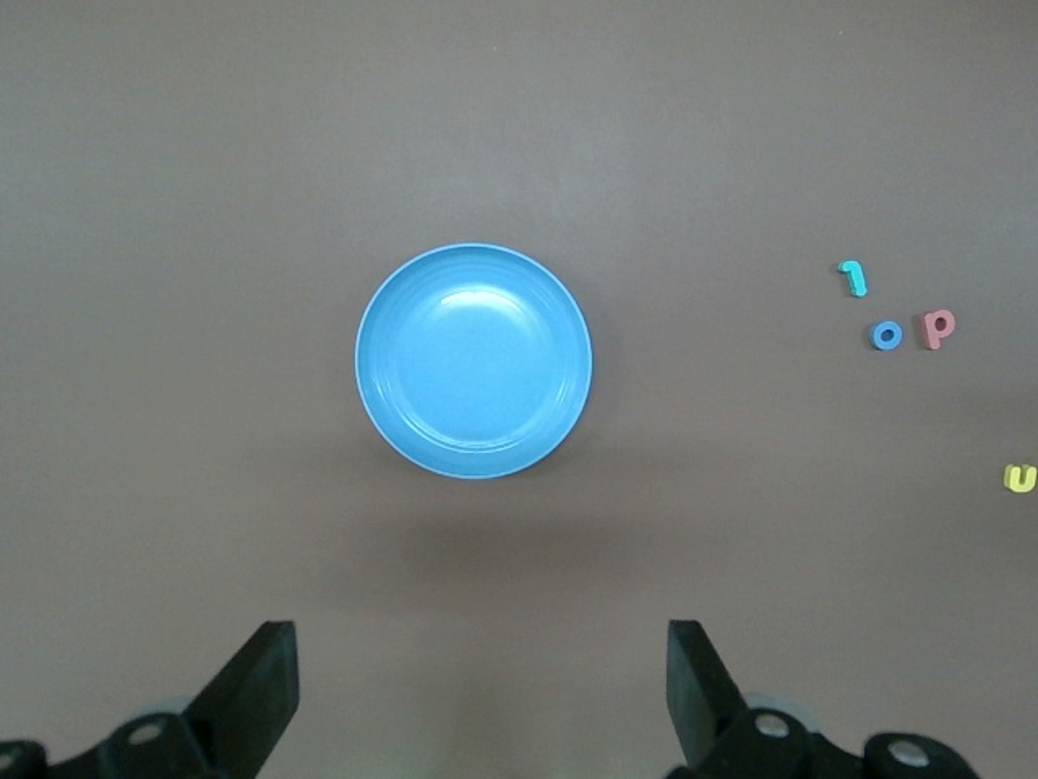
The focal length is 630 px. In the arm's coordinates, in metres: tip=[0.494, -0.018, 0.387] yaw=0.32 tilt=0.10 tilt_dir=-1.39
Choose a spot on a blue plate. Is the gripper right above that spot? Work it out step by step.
Blue plate: at (474, 341)
Spot straight below the gripper: (518, 383)
Gap right in the picture ~ -0.037 m
Gap up in the picture ~ 0.038 m
Picture right, in the arm's axes = (cos(yaw), sin(yaw)) = (cos(0.32), sin(0.32)) = (0.949, 0.315)
Picture up, in the arm's axes = (-sin(yaw), cos(yaw)) = (-0.315, 0.949)
Move = gap right * picture right + gap up * picture up = -0.037 * (0.949, 0.315) + 0.038 * (-0.315, 0.949) = (-0.047, 0.024) m
Target = tip + move = (0.494, -0.018) + (-0.047, 0.024) = (0.447, 0.006) m
Length of the move = sqrt((-0.047)**2 + 0.024**2) = 0.053 m
Lined up (within 0.02 m)? 0.053 >= 0.02, so no
